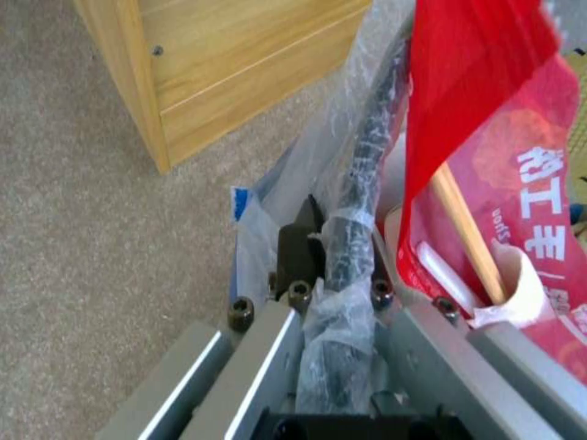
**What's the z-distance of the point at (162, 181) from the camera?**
I'd estimate 0.418 metres.

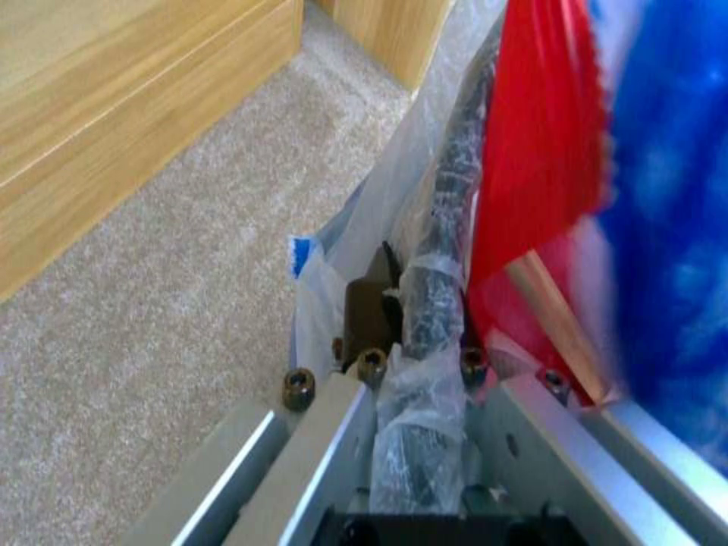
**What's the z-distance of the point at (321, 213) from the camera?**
I'd estimate 0.463 metres.

